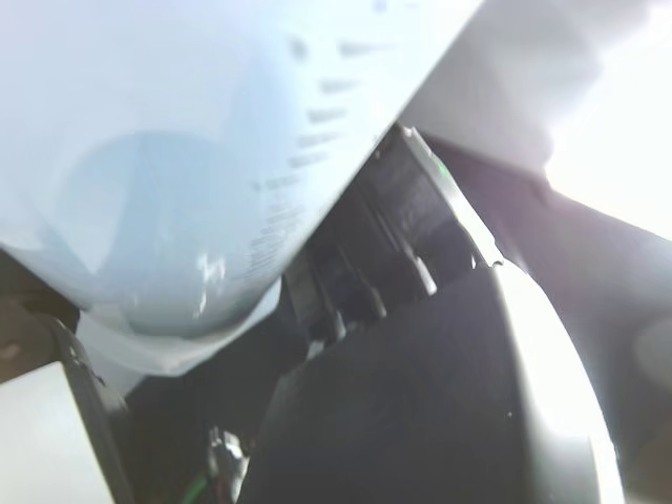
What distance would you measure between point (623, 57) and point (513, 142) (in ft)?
0.417

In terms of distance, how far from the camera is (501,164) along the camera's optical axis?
0.452 m

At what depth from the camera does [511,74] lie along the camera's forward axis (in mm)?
365

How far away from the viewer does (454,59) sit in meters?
0.384

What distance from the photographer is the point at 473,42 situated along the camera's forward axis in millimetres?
360

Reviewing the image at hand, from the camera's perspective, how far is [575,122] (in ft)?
1.237

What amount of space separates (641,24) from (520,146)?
0.152 metres

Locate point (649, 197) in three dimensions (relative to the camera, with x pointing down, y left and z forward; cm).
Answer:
(-8.4, -34.5, 40.6)

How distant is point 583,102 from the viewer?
360 mm

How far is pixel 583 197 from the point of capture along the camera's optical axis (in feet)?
1.443

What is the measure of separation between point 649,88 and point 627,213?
0.158 m

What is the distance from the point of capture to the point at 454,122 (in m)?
0.441

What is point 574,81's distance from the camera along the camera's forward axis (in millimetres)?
348

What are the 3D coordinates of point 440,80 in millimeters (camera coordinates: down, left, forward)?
(-223, -96, 409)

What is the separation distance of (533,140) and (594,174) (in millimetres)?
86

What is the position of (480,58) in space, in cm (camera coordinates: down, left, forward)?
(-22.5, -12.9, 36.8)
